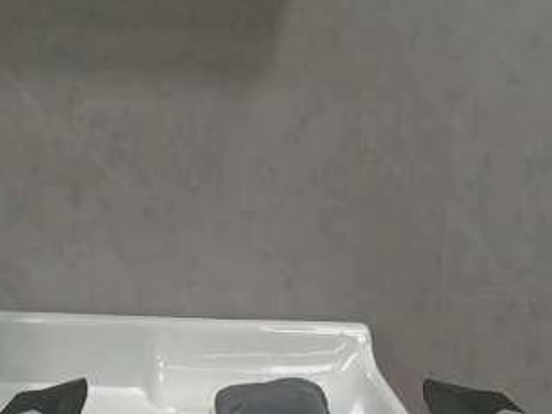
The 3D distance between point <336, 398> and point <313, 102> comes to 11.5 inches.
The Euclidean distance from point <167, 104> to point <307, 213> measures 7.0 inches.
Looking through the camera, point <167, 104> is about 27.6 inches away.
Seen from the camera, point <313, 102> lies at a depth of 28.3 inches.
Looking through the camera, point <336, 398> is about 26.6 inches away.
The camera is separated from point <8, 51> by 26.6 inches.
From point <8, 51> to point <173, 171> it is 7.8 inches.
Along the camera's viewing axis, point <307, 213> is 28.8 inches out.
